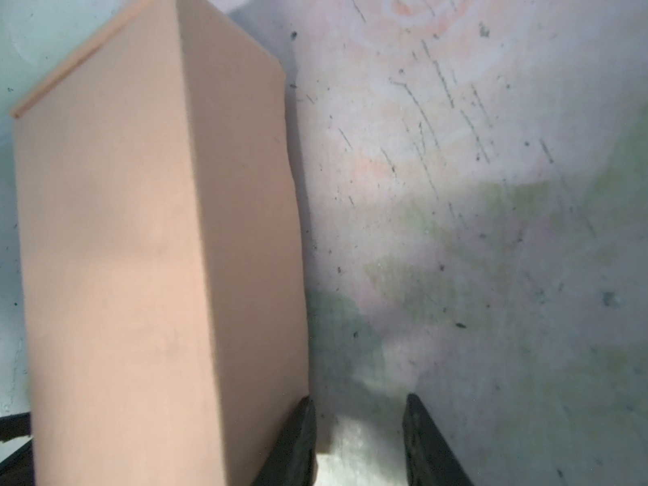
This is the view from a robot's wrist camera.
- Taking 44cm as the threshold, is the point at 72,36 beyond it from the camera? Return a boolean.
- False
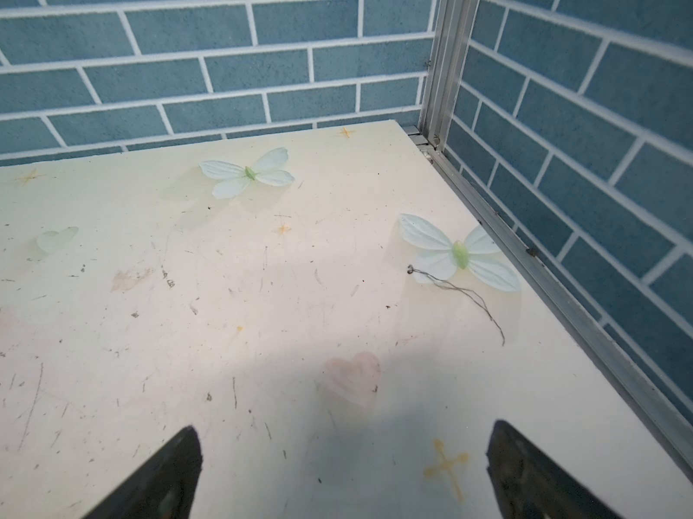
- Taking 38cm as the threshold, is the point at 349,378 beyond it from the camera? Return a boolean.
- False
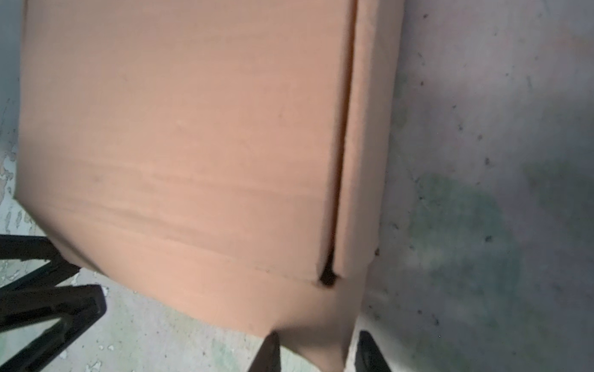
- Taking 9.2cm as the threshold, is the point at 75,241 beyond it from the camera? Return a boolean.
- True
